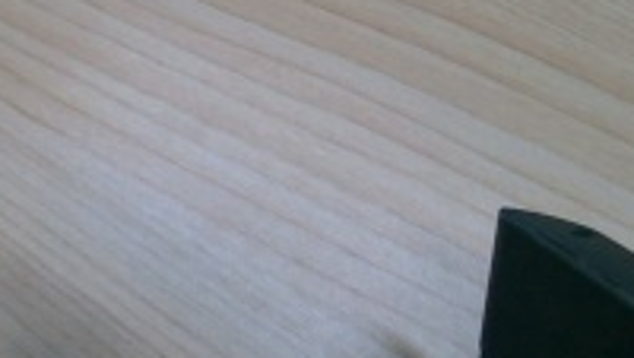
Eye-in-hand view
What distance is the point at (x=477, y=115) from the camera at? 5.8 inches.
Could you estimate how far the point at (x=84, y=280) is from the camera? 4.3 inches.
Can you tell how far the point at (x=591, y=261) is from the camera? 3.3 inches.
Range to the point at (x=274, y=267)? 4.7 inches.
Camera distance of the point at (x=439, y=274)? 4.9 inches.
